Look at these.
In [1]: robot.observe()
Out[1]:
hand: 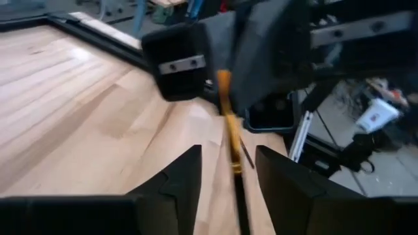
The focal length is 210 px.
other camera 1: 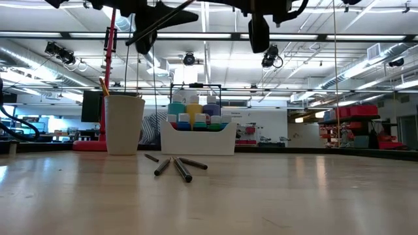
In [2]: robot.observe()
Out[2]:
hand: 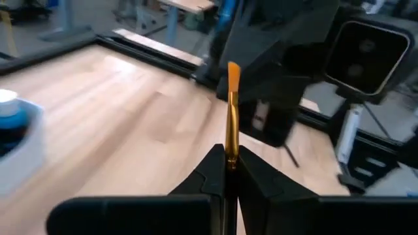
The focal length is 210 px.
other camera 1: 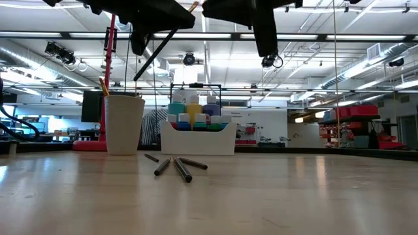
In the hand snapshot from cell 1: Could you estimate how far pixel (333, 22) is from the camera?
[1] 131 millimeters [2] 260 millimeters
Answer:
1
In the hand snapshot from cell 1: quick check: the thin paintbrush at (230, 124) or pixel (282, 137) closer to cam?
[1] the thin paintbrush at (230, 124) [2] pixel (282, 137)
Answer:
1
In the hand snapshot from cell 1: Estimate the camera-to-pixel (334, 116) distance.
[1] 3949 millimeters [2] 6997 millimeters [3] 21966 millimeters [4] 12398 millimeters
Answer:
1
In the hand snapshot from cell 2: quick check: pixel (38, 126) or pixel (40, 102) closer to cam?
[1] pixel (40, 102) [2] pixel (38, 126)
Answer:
2
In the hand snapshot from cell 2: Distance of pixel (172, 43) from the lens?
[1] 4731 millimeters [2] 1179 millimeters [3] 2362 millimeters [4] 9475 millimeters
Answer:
3
